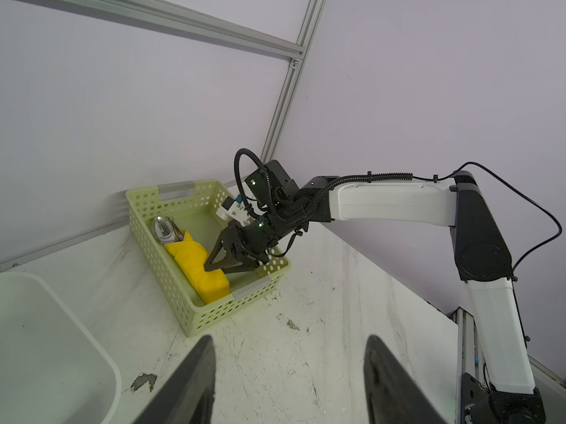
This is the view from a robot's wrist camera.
Of the two, the surface at 24,33 and the surface at 373,230, the farther is the surface at 373,230.
Of the two, the surface at 195,73 and the surface at 457,190, the farther is the surface at 195,73.
Of the two, the surface at 358,135 and the surface at 240,31, the farther is the surface at 358,135.
Seen from the camera, the surface at 402,196 lies at a depth of 37.4 cm.
As the crow flies, the surface at 358,135 to the surface at 24,33 is 68.6 cm.
